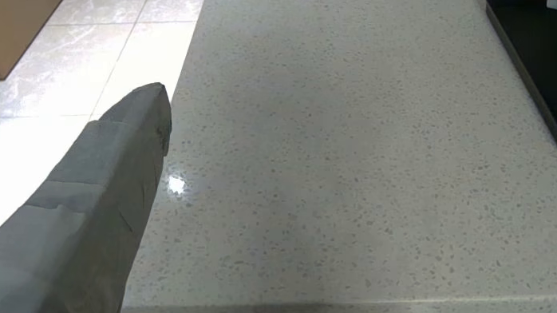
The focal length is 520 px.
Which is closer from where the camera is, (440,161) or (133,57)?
(440,161)

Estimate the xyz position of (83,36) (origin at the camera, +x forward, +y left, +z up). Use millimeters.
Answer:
(2183, 803, 501)

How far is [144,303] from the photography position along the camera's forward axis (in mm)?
360

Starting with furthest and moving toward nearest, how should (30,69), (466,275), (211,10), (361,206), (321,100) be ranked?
1. (30,69)
2. (211,10)
3. (321,100)
4. (361,206)
5. (466,275)

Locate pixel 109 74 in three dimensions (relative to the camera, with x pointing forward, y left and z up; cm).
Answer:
(196.9, 62.5, 30.8)

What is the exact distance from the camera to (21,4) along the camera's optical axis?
2.088 meters

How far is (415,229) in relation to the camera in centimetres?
37.8

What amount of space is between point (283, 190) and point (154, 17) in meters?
2.041

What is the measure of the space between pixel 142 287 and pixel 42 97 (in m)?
1.705

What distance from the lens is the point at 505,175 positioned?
40.4 centimetres

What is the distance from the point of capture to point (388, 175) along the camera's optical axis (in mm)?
419

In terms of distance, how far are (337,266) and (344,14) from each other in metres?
0.333

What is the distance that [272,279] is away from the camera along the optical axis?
36.2 cm

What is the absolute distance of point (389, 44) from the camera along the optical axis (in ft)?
1.778

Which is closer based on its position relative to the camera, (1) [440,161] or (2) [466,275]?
(2) [466,275]

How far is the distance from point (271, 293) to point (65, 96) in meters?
1.723

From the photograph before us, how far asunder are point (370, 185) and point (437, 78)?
0.156m

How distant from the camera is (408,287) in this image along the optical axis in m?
0.344

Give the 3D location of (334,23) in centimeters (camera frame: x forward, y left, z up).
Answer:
(58.1, -6.5, 15.2)

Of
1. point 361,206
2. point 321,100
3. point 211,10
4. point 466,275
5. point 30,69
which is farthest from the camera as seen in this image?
point 30,69

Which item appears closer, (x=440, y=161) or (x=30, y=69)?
(x=440, y=161)

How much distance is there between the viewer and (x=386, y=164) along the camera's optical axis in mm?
427

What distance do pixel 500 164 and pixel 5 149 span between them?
1.650m
